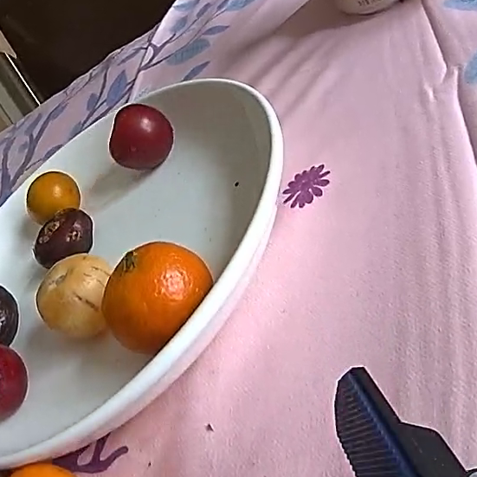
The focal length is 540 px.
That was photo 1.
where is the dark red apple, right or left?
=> left
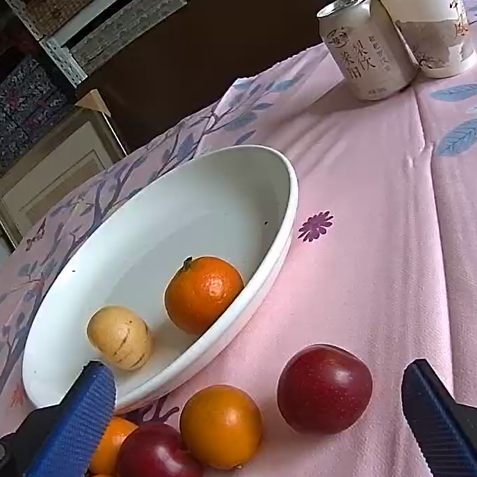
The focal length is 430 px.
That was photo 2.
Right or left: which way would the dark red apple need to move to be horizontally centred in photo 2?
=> left
